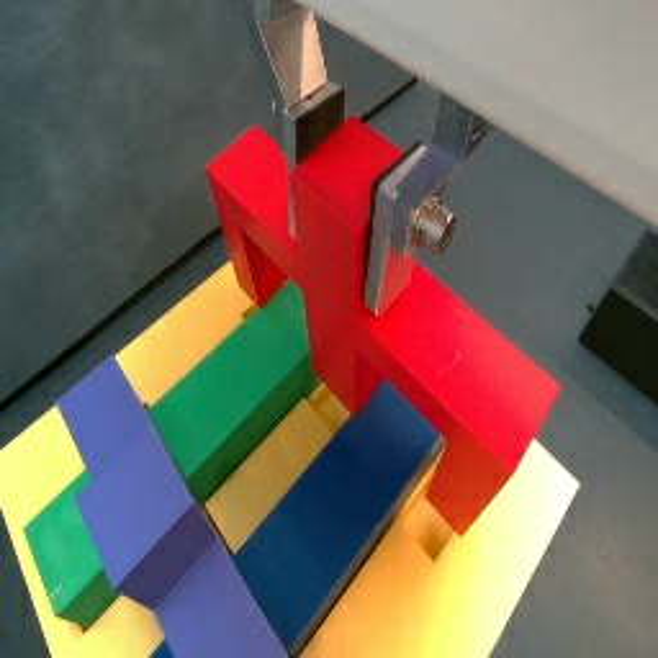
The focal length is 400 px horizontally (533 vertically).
The depth at pixel (62, 320) is 309 millimetres.
The depth of pixel (525, 332) is 321 millimetres.
The estimated depth of pixel (638, 281) from the camera is 324 millimetres.
Relative to the camera, pixel (230, 440) sits at a depth of 201 millimetres.
The depth of pixel (505, 595) is 188 millimetres.
Pixel (517, 286) is at a depth of 343 millimetres.
